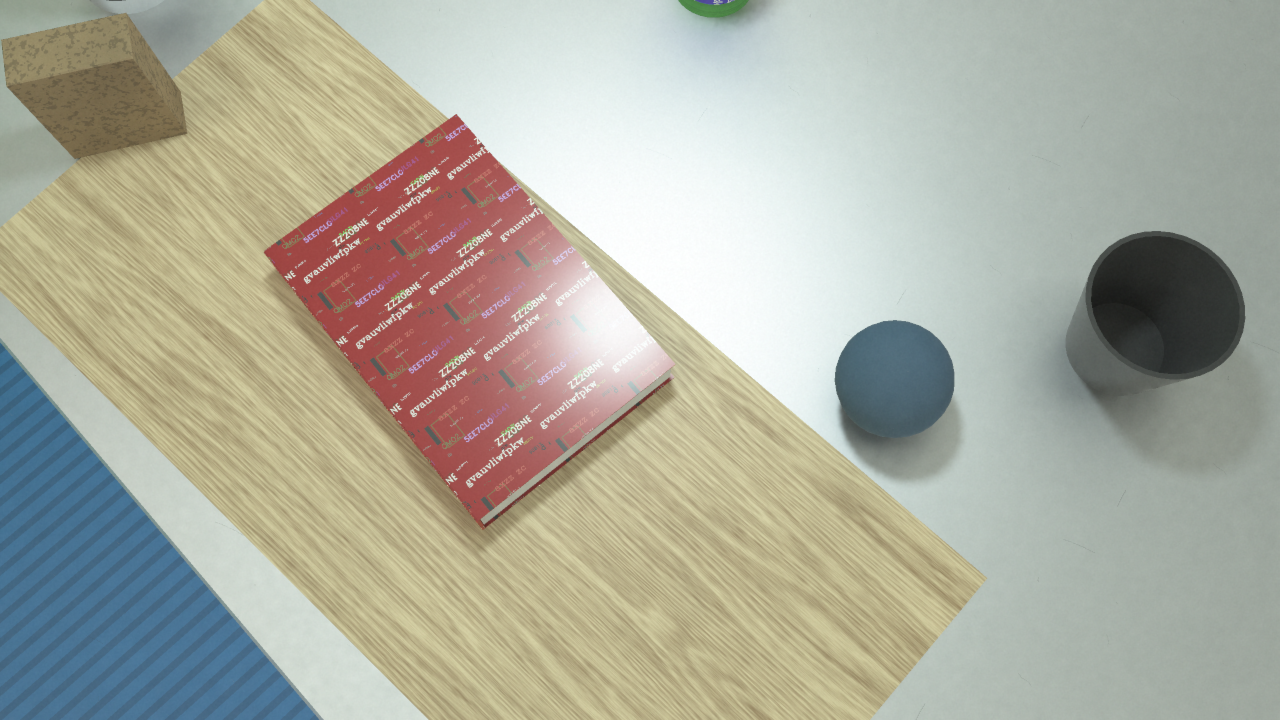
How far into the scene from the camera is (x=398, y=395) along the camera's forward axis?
2.364 ft

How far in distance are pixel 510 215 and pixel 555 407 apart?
0.12 m

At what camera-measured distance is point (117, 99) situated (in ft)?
2.46

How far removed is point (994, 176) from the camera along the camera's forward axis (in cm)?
79.1

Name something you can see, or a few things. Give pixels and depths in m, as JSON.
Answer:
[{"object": "ball", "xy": [894, 379], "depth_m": 0.683}, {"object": "box", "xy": [94, 85], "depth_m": 0.731}]

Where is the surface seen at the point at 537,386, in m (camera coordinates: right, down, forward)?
(-0.059, 0.015, 0.722)

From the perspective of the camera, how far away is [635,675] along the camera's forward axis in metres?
0.70

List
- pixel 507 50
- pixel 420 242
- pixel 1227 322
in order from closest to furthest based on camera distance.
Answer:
pixel 1227 322 < pixel 420 242 < pixel 507 50

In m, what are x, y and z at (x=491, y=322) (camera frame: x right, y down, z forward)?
(-0.086, -0.022, 0.734)

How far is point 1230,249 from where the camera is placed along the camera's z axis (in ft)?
2.54

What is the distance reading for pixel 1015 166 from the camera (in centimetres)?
79.3

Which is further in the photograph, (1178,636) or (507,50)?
(507,50)

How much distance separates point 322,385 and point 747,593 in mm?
278

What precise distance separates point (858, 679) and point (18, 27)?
0.67 meters

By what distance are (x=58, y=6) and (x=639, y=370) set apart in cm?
46.4

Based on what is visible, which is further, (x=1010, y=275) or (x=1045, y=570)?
(x=1010, y=275)

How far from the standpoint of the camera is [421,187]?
761 millimetres

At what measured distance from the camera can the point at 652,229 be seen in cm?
78.1
